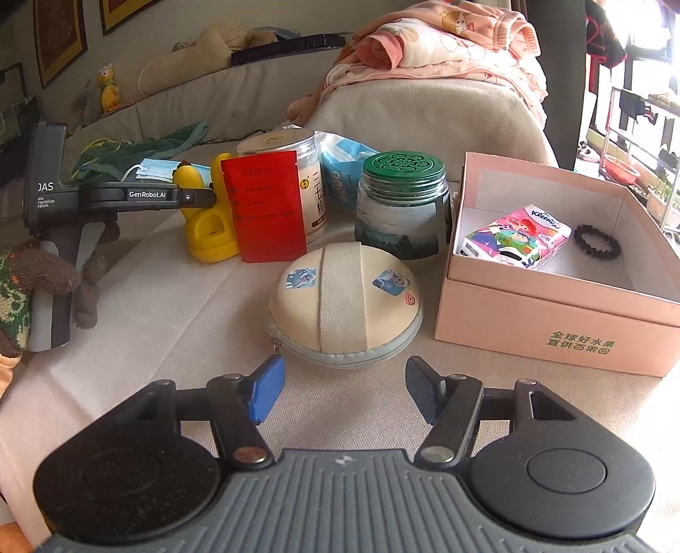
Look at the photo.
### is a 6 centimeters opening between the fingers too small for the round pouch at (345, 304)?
yes

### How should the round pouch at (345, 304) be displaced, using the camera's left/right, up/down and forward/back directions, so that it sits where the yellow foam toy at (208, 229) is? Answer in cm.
left by 13.1 / up by 6.5 / forward by 10.4

